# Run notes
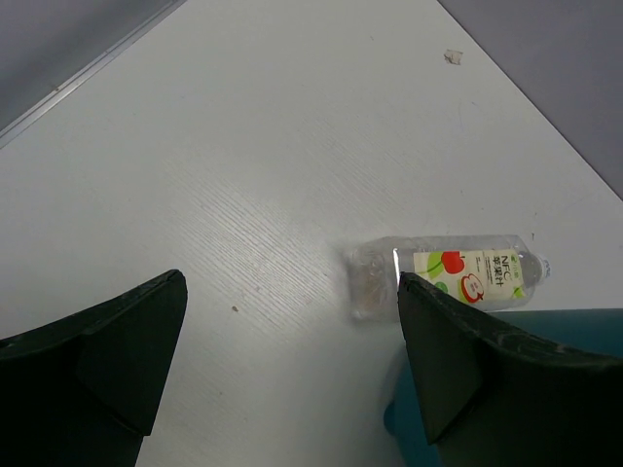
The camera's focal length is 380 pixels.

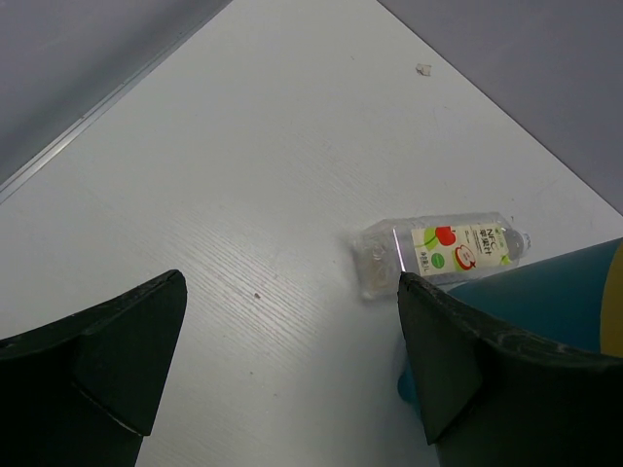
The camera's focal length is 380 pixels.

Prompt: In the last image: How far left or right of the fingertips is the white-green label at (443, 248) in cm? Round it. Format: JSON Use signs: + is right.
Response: {"right_cm": 15}

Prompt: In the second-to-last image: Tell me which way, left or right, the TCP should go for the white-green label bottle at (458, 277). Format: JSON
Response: {"value": "right"}

